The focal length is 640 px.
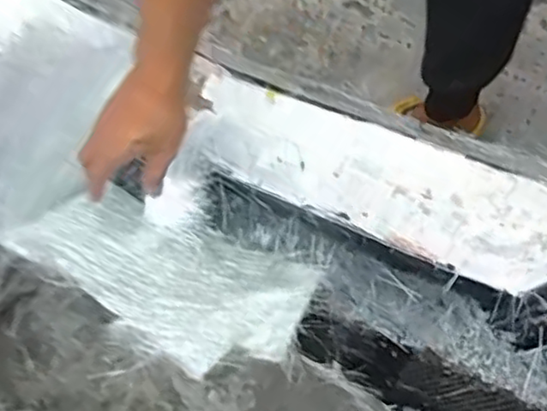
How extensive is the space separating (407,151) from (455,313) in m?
0.169

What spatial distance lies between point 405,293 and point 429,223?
3.44 inches

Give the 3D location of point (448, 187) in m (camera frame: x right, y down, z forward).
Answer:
(0.172, -0.017, 0.613)

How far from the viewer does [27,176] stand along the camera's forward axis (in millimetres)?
643

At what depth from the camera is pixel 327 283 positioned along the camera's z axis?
0.674 meters

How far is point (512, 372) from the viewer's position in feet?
1.995

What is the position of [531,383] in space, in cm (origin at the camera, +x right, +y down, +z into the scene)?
(24.8, 17.0, 60.0)

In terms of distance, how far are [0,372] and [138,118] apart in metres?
0.566

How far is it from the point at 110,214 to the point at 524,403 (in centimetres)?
44.5

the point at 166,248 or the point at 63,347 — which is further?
the point at 63,347

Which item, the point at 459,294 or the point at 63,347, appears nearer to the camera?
the point at 459,294

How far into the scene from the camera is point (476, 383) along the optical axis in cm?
61.4

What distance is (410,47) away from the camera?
3.410 feet

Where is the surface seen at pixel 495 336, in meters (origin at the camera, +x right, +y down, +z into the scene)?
(0.219, 0.129, 0.617)

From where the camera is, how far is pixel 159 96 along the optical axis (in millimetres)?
515

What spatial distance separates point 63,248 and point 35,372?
386 mm

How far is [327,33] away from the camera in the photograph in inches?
42.51

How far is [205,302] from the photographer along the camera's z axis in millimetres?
601

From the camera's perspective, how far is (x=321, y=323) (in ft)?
2.158

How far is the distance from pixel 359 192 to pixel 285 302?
0.425 feet
